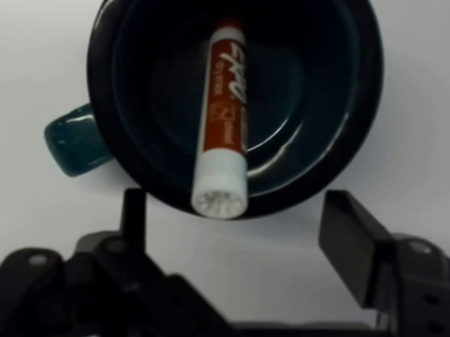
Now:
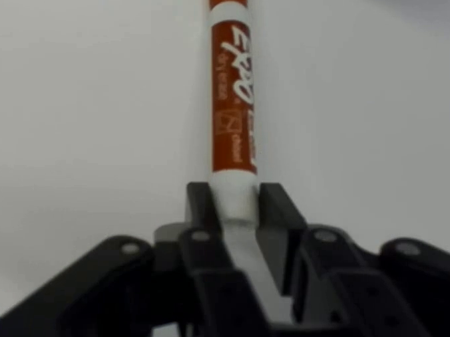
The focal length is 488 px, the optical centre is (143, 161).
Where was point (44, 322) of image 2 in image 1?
on the gripper
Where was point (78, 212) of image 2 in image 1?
out of view
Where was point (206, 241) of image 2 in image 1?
on the gripper
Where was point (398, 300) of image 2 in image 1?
on the gripper
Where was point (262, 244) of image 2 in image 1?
on the gripper
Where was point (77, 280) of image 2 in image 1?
on the gripper
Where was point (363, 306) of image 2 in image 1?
on the gripper
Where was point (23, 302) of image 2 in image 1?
on the gripper
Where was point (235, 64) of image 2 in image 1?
moved
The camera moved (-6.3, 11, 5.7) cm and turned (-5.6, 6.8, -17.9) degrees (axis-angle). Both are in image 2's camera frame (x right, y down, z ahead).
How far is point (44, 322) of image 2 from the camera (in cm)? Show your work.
Match in image 1: it moves with the camera, so can't triangulate
Depth ≈ 9.4 cm
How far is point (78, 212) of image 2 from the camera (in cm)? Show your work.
Match in image 1: out of view, so can't triangulate
Depth ≈ 24.6 cm
